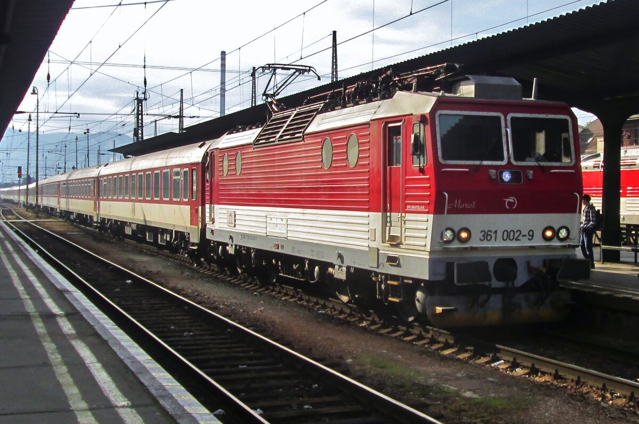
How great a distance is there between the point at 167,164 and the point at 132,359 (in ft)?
50.1

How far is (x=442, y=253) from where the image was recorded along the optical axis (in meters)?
8.83

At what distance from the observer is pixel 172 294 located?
13.9 m

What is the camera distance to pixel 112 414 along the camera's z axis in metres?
5.93

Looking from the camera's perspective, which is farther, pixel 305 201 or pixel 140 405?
pixel 305 201

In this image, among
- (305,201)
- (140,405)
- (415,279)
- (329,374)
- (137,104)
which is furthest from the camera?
(137,104)

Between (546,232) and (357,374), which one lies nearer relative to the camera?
(357,374)

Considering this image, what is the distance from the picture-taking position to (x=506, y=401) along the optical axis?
690 centimetres

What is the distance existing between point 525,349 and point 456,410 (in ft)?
9.46

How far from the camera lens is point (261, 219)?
14.0 meters

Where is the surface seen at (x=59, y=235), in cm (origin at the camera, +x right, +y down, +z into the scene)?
(-1344, 124, 3469)

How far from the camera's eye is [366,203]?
10.1 m

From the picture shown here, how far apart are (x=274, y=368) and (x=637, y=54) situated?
27.4 feet

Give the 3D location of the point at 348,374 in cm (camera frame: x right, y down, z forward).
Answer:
(34, 191, 784)

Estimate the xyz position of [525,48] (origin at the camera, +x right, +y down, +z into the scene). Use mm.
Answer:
(3731, -2964, 12148)

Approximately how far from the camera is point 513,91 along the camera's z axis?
31.3 ft

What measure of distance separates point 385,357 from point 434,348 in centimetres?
82

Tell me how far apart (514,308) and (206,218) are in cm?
1054

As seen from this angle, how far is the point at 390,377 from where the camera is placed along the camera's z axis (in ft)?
25.7

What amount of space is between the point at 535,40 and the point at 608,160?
5.37 meters

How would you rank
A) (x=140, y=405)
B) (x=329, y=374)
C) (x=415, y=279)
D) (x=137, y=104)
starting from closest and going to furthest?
1. (x=140, y=405)
2. (x=329, y=374)
3. (x=415, y=279)
4. (x=137, y=104)

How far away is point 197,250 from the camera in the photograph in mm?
19703

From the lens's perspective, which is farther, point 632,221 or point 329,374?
point 632,221
